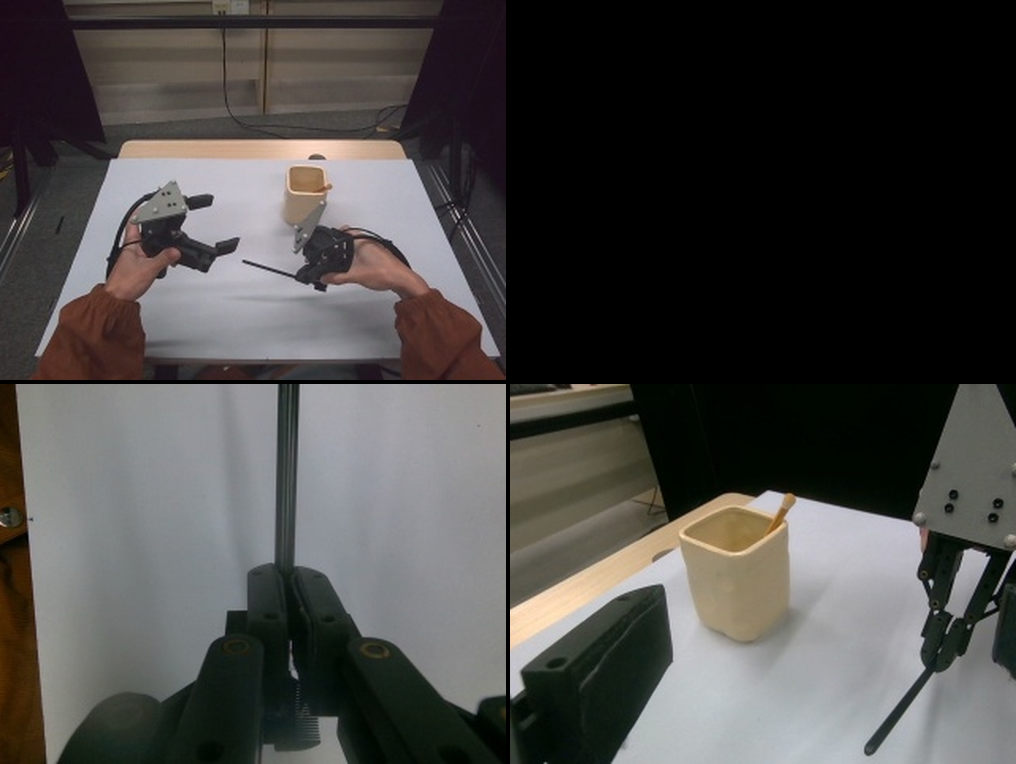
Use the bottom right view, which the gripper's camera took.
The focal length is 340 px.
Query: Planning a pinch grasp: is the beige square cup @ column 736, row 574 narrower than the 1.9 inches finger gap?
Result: no
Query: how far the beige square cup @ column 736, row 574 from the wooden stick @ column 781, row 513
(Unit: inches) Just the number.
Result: 2.9
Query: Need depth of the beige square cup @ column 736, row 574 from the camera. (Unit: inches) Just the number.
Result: 11.7
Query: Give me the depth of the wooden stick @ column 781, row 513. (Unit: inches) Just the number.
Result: 12.7
